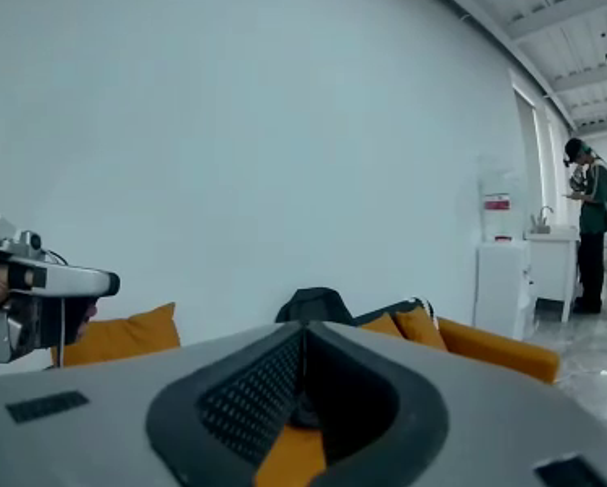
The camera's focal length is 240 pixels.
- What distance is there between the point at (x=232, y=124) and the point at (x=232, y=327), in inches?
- Just about 26.7 in.
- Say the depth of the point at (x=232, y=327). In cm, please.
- 81.7 cm.
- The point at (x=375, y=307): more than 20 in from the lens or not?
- Yes.
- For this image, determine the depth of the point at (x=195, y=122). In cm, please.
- It's about 67.8 cm away.
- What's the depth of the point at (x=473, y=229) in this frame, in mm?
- It's 1381 mm away.
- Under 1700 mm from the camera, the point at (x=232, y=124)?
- Yes.
